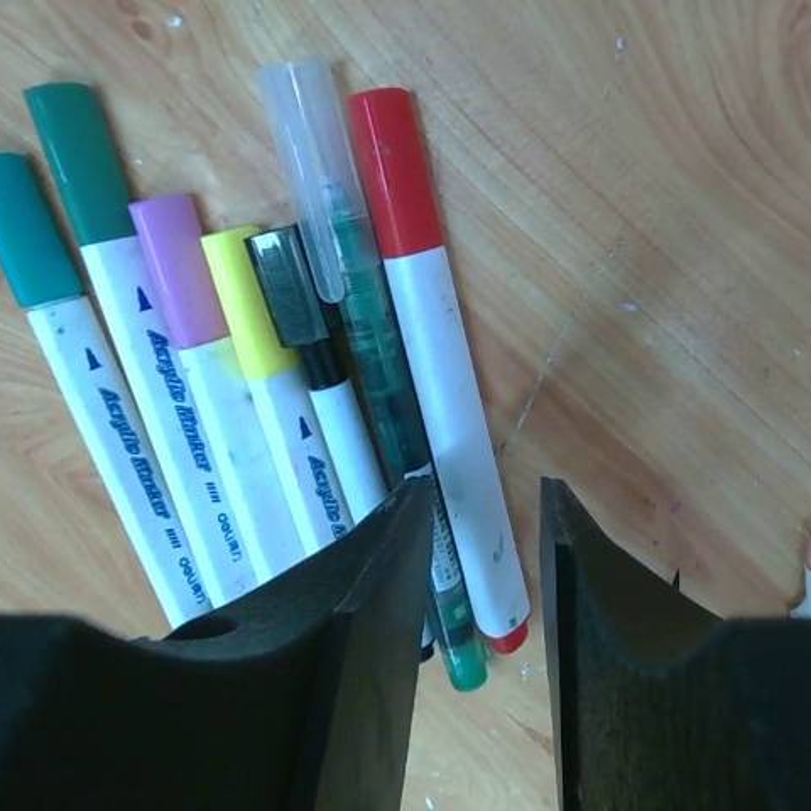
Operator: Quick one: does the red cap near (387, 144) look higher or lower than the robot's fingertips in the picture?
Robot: higher
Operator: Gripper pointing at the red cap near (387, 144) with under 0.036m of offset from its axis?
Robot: no
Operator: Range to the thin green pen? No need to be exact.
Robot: approximately 0.13m
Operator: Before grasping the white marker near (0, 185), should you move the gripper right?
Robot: no
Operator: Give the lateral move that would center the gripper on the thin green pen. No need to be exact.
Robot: left 0.03m
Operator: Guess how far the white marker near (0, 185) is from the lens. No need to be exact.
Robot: approximately 0.14m
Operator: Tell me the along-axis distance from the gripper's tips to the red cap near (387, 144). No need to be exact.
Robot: approximately 0.04m
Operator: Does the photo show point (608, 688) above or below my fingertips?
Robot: below
